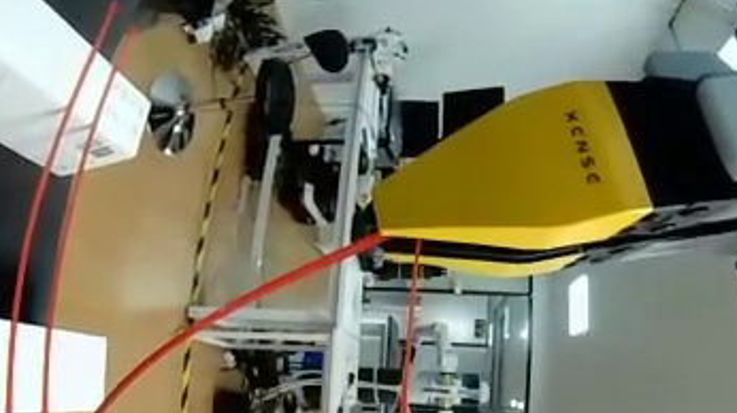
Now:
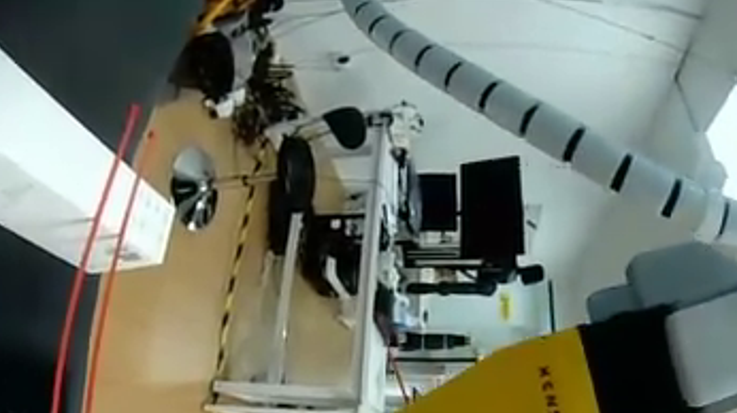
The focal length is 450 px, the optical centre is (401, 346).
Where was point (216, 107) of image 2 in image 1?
[195, 32]
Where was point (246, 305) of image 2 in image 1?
[221, 230]
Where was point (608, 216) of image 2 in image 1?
hidden
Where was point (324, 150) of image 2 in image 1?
[304, 74]
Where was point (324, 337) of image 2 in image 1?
[301, 263]
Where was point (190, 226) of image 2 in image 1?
[166, 151]
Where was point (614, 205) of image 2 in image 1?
hidden
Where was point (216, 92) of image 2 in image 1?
[195, 17]
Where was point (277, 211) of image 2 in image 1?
[255, 135]
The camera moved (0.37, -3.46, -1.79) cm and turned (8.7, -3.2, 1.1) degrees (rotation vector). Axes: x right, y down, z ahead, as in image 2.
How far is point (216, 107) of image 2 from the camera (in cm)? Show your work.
Match in image 1: (195, 32)
Lens distortion: too large to triangulate
Depth ~ 170.6 cm
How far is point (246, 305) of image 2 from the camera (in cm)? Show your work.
Match in image 1: (221, 230)
Lens distortion: too large to triangulate
Depth ~ 227.7 cm
